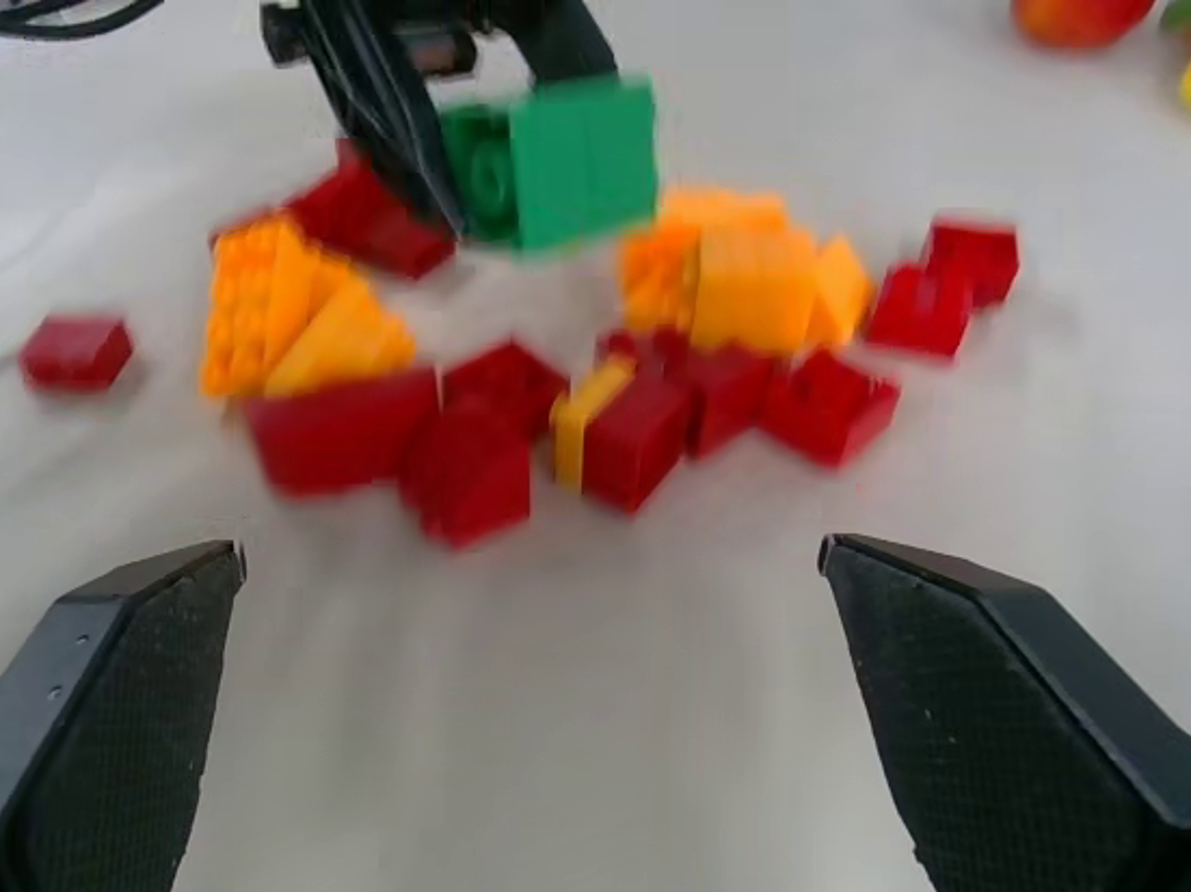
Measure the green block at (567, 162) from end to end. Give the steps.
True span: about 5.2 cm
Endpoints: (459, 186), (653, 144)
Apparent span = sqrt((653 - 459)^2 + (186 - 144)^2) = 198 px
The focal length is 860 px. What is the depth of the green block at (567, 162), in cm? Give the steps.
Distance from the camera = focal length * true span / apparent span = 860 * 5.2 / 198 = 22.6 cm
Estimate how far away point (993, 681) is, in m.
0.071
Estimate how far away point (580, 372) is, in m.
0.311
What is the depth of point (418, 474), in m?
0.258
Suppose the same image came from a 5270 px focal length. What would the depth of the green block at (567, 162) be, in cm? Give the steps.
Distance from the camera = focal length * true span / apparent span = 5270 * 5.2 / 198 = 138.4 cm
